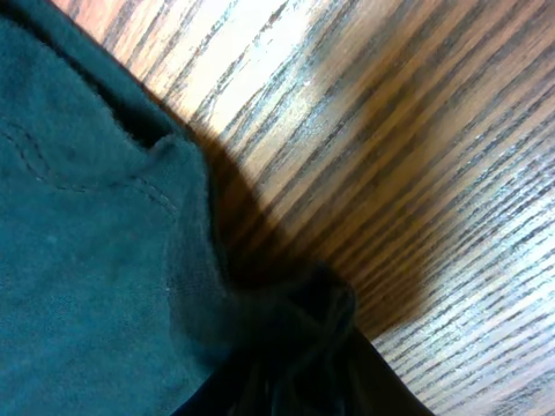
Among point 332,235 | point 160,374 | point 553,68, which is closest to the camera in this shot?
point 553,68

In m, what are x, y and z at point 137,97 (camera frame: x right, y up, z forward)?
(-0.029, 0.023, 0.080)

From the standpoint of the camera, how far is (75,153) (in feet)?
0.286

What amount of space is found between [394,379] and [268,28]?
0.066 m

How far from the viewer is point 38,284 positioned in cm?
10.8

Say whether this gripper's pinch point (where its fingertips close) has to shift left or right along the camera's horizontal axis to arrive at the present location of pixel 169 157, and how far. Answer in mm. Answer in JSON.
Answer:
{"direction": "left", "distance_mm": 29}

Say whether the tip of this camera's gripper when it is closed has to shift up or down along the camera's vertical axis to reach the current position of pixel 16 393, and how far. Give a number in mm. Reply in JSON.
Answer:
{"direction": "down", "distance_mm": 29}

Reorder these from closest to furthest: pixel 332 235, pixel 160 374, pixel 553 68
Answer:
pixel 553 68 → pixel 332 235 → pixel 160 374

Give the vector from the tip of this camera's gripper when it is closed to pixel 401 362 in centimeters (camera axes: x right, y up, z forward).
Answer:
(2.5, -0.4, -0.3)

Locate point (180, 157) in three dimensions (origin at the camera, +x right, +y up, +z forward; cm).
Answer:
(-2.0, 1.1, 8.1)

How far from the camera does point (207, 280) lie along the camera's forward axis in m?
0.087

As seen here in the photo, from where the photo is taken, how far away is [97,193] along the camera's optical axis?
90 mm

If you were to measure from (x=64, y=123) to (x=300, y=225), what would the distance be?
0.057m

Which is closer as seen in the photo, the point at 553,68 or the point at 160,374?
the point at 553,68

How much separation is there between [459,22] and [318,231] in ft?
0.157

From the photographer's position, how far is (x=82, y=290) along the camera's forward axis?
10.5 cm

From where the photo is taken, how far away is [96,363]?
117 millimetres

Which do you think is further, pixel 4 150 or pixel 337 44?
pixel 4 150

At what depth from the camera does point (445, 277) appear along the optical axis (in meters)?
0.080

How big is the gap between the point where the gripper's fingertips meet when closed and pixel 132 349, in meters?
0.050

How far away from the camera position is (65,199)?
0.093 meters

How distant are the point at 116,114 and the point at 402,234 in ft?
0.217

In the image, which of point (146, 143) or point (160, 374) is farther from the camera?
point (160, 374)

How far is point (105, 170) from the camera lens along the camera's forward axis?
87 millimetres

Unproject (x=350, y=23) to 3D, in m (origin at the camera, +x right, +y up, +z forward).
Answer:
(0.013, 0.033, 0.065)

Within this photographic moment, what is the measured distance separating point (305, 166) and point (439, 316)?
46 millimetres

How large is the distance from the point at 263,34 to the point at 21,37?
0.051 meters
